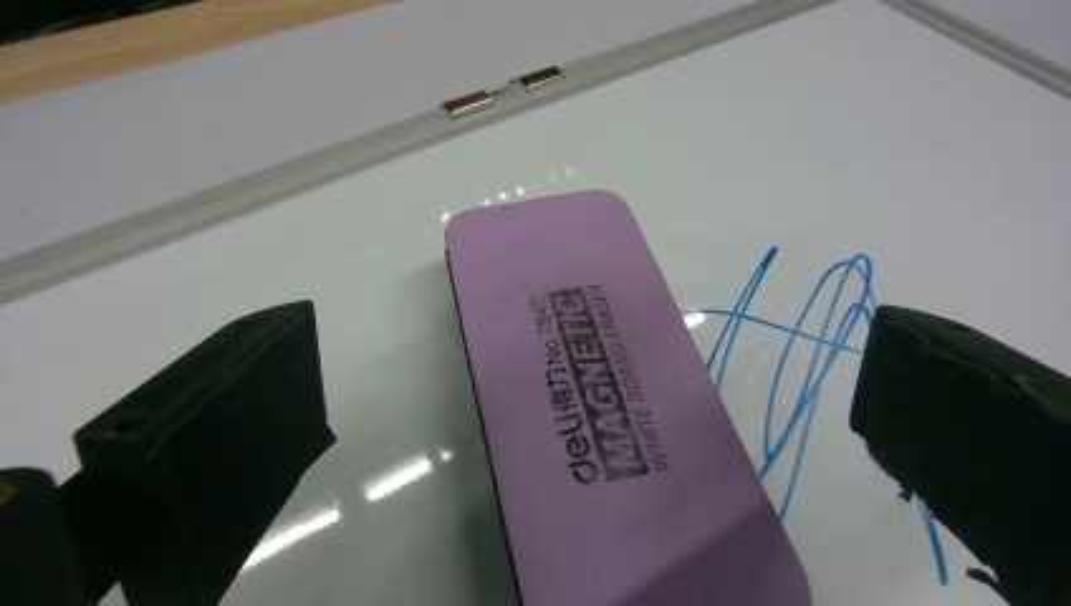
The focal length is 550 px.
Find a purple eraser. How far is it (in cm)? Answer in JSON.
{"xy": [640, 518], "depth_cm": 10.2}
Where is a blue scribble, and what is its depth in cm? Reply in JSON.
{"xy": [842, 304], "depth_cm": 16.7}
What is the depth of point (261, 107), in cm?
22.9
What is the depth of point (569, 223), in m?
0.146
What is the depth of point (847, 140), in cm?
21.2
